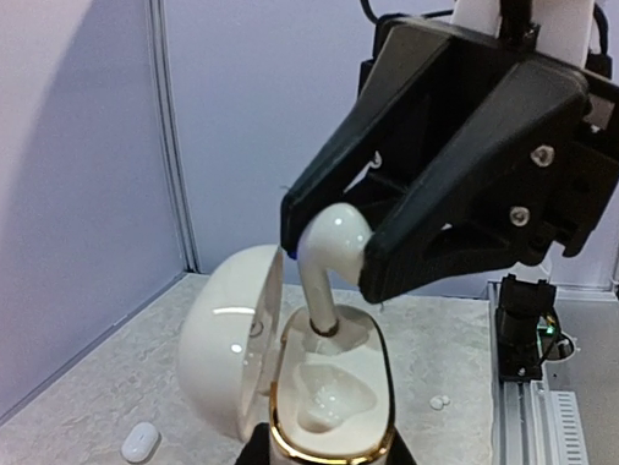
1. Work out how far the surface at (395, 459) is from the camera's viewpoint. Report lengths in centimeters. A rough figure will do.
Roughly 7 centimetres.
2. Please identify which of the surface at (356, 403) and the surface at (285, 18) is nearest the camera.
The surface at (356, 403).
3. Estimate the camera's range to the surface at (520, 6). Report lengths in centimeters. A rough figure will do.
Roughly 11 centimetres.
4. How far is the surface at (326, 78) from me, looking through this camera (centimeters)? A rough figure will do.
Roughly 79 centimetres.
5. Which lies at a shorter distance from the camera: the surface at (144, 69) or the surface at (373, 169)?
The surface at (373, 169).
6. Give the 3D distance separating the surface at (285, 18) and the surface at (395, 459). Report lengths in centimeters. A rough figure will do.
Roughly 85 centimetres.
